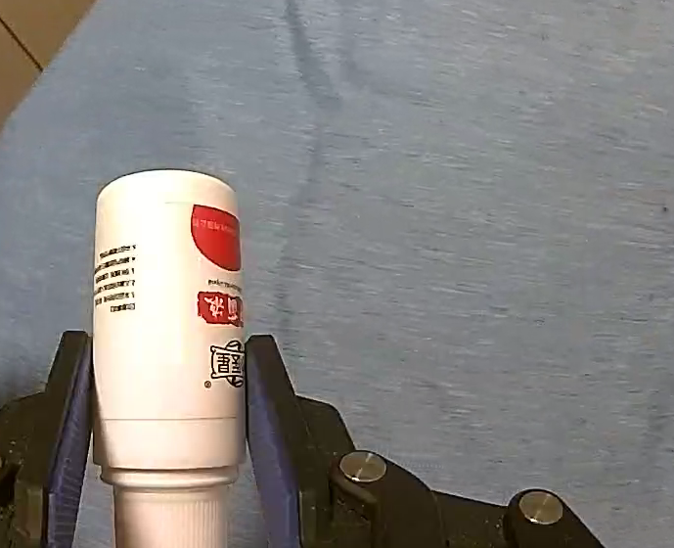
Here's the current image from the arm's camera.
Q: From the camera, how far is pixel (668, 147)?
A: 24.1 centimeters
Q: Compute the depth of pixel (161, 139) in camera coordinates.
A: 29.9 centimeters
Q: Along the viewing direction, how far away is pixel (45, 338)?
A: 25.7 centimeters
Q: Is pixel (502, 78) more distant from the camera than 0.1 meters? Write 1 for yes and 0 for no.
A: 1
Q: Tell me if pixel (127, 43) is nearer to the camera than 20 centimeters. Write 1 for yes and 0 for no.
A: 0
